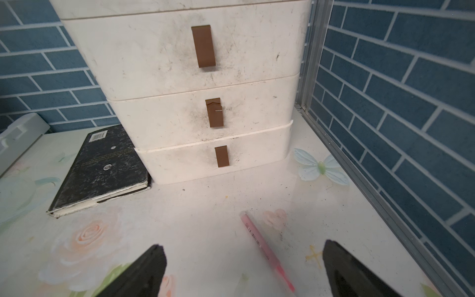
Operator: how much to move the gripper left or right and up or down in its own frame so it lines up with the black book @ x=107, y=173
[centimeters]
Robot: Go 25.3cm left and 8.5cm down.
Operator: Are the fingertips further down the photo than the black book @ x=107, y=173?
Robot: Yes.
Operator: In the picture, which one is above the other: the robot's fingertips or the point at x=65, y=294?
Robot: In the picture, the robot's fingertips are above the point at x=65, y=294.
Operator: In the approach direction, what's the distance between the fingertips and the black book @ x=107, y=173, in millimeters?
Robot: 202mm or so.
